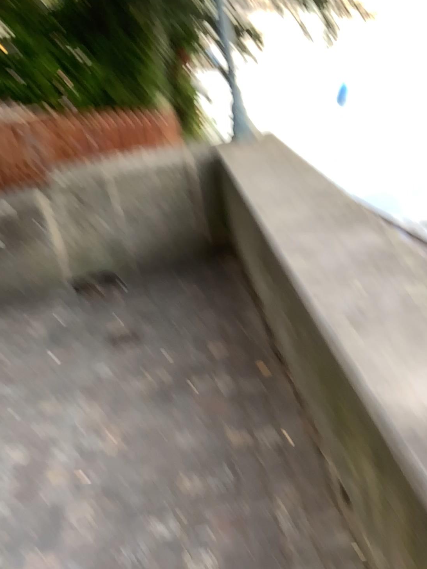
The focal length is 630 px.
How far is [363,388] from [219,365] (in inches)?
67.8

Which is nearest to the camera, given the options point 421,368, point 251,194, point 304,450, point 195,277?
point 421,368

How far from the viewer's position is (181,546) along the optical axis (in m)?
2.01

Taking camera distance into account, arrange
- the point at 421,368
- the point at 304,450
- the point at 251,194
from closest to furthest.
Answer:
the point at 421,368 → the point at 304,450 → the point at 251,194

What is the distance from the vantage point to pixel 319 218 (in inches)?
98.0

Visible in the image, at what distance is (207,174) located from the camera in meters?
4.37

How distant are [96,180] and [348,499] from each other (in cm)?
308

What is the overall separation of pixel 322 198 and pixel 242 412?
1.01 metres

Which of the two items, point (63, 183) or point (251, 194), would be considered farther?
point (63, 183)

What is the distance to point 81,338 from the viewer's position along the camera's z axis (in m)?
3.71

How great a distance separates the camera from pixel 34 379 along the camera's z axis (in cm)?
332

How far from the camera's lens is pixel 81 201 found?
438 cm

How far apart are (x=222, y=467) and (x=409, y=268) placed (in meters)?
1.03

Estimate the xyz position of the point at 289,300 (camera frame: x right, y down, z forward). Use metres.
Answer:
(0.25, 0.05, 2.07)

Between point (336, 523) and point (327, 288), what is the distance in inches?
29.9

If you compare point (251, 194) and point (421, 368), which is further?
point (251, 194)

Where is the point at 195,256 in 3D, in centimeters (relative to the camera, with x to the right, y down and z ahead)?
(-13, -20, 459)

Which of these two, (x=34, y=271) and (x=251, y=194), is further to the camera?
(x=34, y=271)

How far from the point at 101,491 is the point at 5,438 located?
28.1 inches

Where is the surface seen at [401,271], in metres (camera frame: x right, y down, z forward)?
(0.57, -0.04, 1.88)

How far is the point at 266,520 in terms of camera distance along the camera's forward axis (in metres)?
2.04

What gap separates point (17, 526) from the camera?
89.2 inches

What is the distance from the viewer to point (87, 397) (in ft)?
9.97
